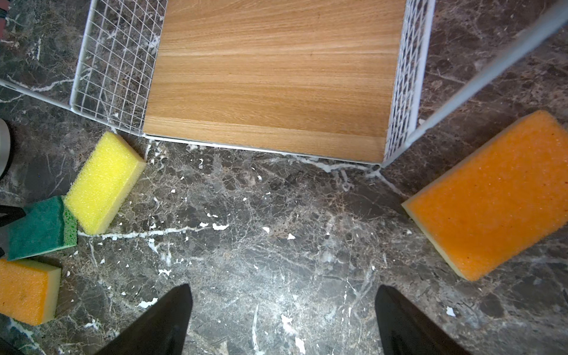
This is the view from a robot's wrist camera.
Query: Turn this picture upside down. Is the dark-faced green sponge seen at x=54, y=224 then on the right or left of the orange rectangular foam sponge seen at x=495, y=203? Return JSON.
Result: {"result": "right"}
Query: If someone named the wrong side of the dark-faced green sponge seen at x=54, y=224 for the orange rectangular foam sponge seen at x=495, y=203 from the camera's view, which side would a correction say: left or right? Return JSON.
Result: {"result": "right"}
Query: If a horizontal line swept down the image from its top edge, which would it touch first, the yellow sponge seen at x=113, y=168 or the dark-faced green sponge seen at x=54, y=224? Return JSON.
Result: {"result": "the yellow sponge"}
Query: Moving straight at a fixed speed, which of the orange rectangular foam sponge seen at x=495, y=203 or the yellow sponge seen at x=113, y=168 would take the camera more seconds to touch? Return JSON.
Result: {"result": "the yellow sponge"}
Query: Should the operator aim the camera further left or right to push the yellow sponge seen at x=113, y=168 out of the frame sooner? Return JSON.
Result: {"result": "right"}
